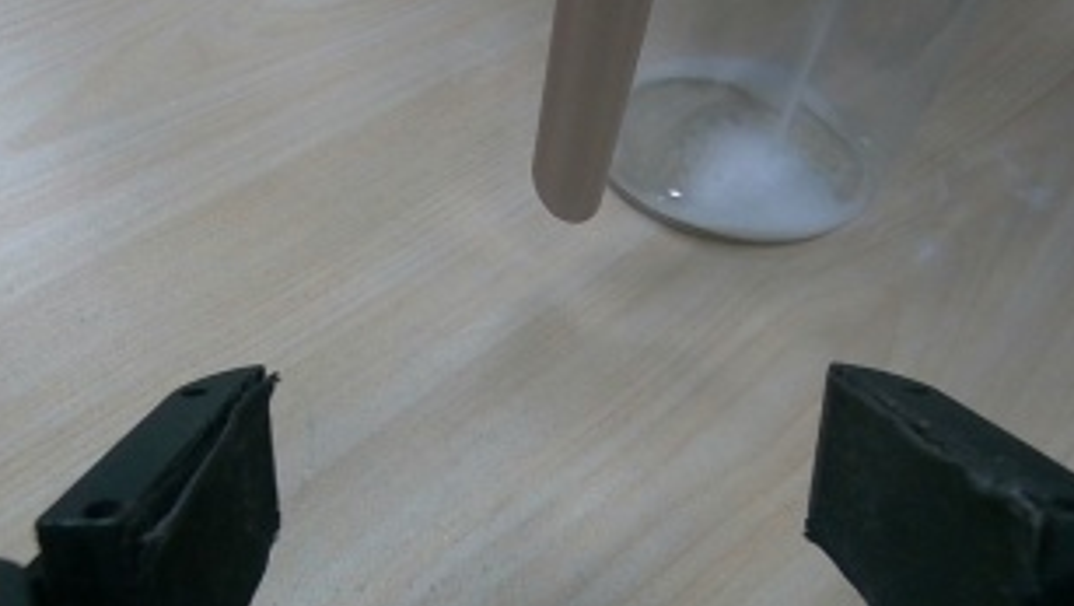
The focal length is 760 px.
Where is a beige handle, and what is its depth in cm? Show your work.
Location: (603, 61)
Edges: (546, 67), (629, 79)
Apparent size = √((629 − 546)² + (79 − 67)²) = 84 px
True size ≈ 1.5 cm
Distance = focal length × true size ÷ apparent size = 760 × 1.5 ÷ 84 = 13.6 cm
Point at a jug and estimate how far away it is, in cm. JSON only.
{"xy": [760, 141], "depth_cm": 19.6}
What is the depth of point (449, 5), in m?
0.246
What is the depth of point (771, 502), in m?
0.147
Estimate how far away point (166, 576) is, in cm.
6.8
